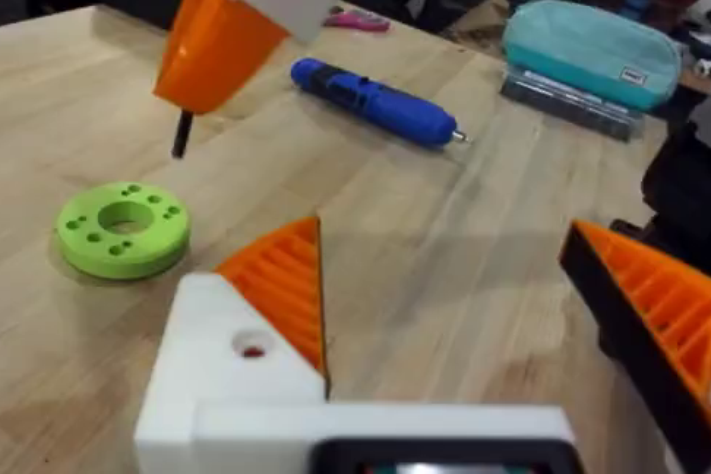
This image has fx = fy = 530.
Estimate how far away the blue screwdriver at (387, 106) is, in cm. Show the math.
Real size: about 22.1 cm
Edges: (293, 64), (465, 141)
Apparent size = sqrt((465 - 293)^2 + (141 - 64)^2) = 188 px
Distance = focal length * real size / apparent size = 530 * 22.1 / 188 = 62.3 cm
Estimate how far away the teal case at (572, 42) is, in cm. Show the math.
Real size: about 23.9 cm
Edges: (511, 19), (676, 82)
Apparent size = sqrt((676 - 511)^2 + (82 - 19)^2) = 177 px
Distance = focal length * real size / apparent size = 530 * 23.9 / 177 = 71.6 cm
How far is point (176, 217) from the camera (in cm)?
39.2
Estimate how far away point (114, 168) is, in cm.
45.4
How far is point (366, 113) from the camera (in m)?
0.605
